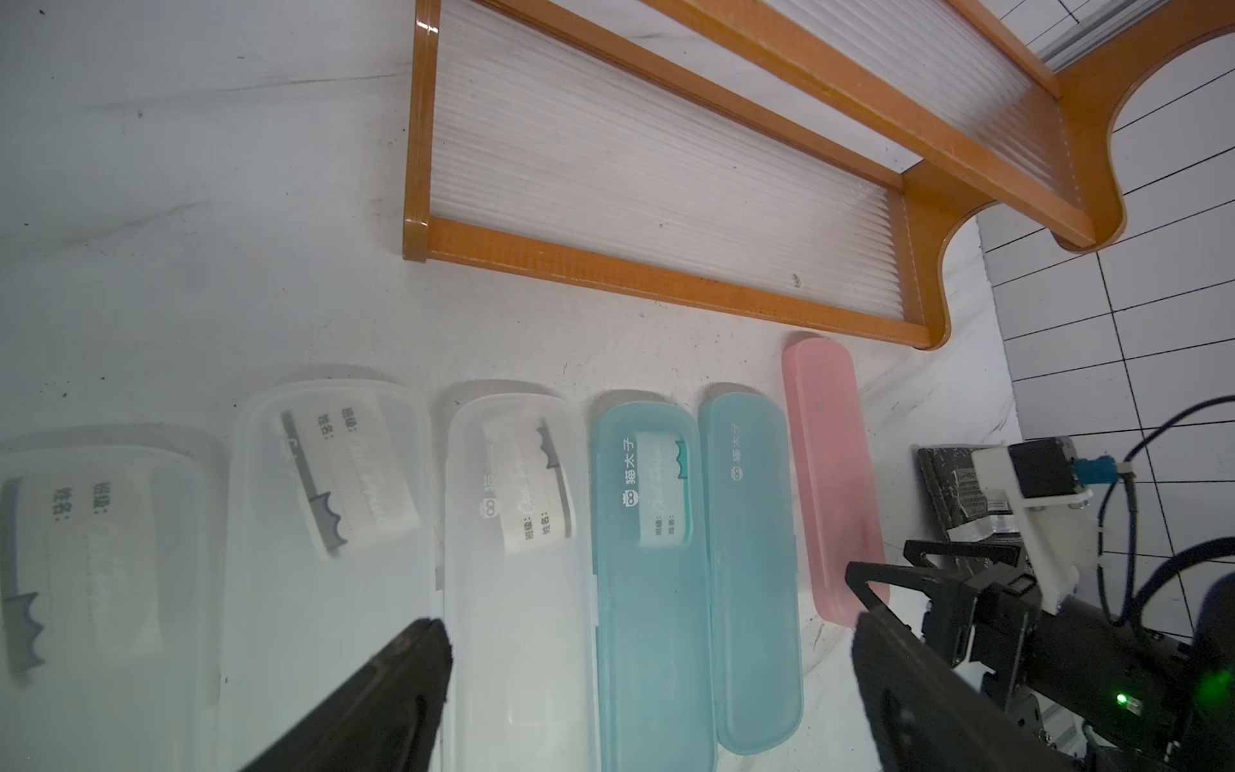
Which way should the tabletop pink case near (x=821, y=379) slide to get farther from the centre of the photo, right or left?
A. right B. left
A. right
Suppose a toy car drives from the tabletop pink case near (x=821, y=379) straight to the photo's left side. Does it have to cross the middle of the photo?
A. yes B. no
A. yes
